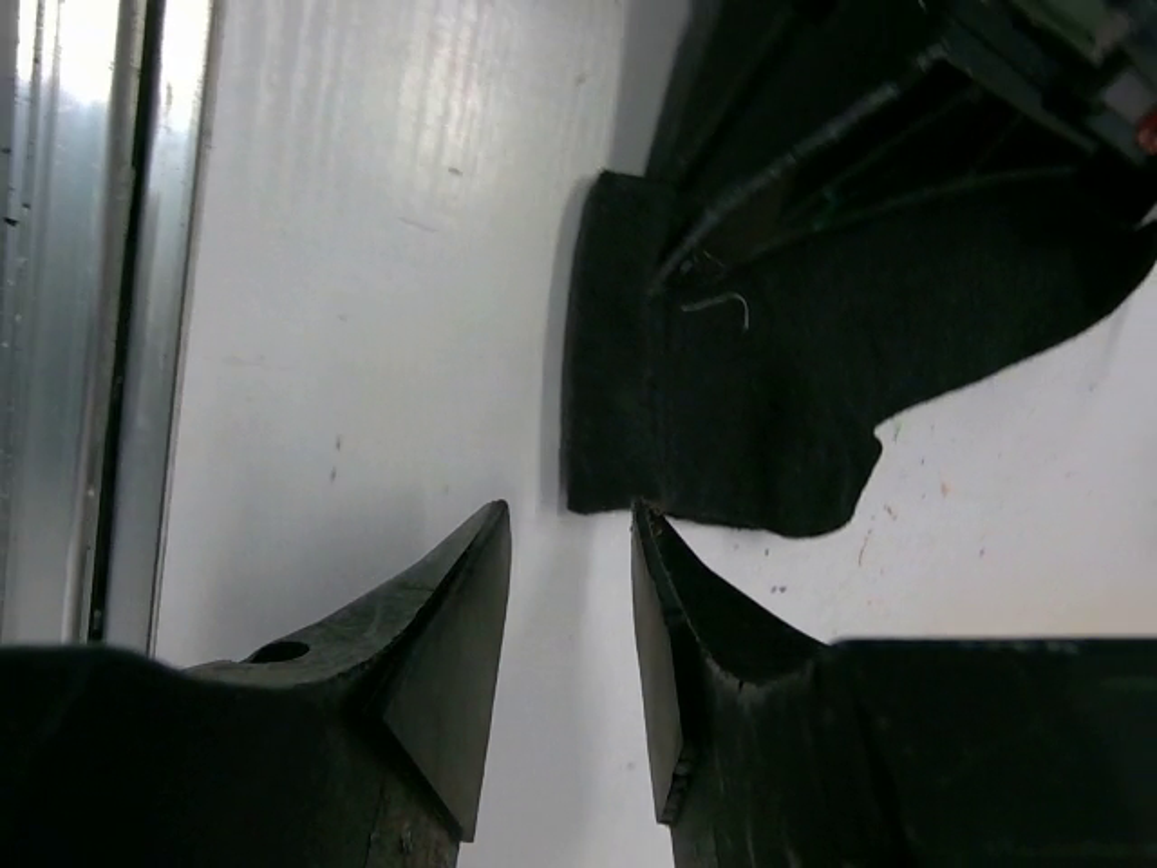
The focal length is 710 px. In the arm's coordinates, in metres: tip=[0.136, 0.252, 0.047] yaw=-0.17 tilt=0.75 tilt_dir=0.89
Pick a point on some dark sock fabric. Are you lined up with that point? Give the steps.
Dark sock fabric: at (716, 420)
Going straight down, the gripper lands at: (507, 466)
Offset right in the image ~ 0.059 m
Offset up in the image ~ 0.009 m
Image right, in the arm's axes = (cos(yaw), sin(yaw)) = (cos(-0.17), sin(-0.17)) = (0.986, -0.169)
Image up, in the arm's axes = (-sin(yaw), cos(yaw)) = (0.169, 0.986)
Move = offset right * image right + offset up * image up = 0.059 * (0.986, -0.169) + 0.009 * (0.169, 0.986) = (0.060, -0.001) m
Goal = tip + move = (0.136, 0.252) + (0.060, -0.001) = (0.196, 0.251) m
Distance to move = sqrt(0.060**2 + (-0.001)**2) = 0.060 m
Lined up (within 0.02 m)? 0.060 >= 0.02, so no
